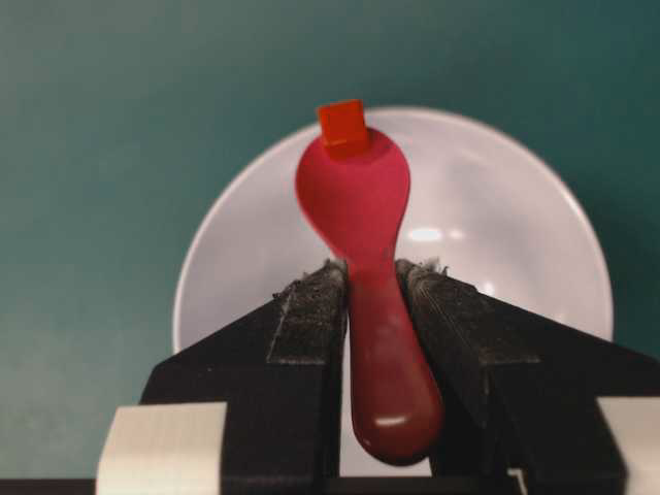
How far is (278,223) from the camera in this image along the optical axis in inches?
11.30

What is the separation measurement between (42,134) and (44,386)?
5.74 inches

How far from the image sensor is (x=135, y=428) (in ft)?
0.257

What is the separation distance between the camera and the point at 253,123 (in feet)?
1.153

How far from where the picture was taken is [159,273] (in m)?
0.332

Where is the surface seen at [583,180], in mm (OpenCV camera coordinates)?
(116, -34, 301)

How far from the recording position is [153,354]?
1.041 feet

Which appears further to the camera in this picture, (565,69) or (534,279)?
(565,69)

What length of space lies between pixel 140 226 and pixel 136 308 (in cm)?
4.4

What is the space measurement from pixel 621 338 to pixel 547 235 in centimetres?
6.2

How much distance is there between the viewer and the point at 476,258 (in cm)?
28.0

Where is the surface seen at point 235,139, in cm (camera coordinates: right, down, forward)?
(-4.7, -6.2, 35.0)

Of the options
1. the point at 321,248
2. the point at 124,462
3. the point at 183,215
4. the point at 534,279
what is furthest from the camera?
the point at 183,215

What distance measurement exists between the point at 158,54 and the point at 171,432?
34.3 cm

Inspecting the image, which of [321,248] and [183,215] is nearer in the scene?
[321,248]

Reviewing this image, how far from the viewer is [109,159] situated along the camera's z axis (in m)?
0.364

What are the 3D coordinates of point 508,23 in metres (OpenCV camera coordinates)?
(0.092, -0.118, 0.338)

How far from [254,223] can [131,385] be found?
0.335 feet

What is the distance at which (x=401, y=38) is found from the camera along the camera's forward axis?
0.349 m

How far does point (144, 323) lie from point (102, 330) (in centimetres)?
2.2

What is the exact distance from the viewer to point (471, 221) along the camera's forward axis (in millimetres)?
279

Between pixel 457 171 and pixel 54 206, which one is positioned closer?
pixel 457 171

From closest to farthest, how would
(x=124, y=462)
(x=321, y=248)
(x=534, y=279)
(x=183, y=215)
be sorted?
(x=124, y=462) < (x=534, y=279) < (x=321, y=248) < (x=183, y=215)
